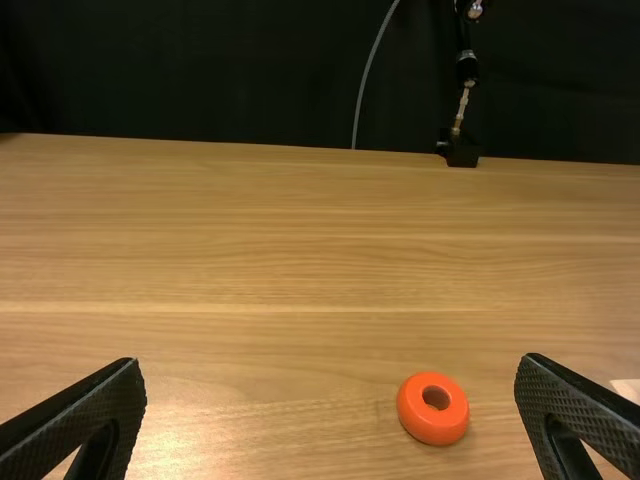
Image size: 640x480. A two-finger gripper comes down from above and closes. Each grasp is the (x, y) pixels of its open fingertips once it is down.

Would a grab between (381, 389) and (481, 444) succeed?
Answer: Yes

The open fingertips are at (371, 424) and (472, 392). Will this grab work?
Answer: Yes

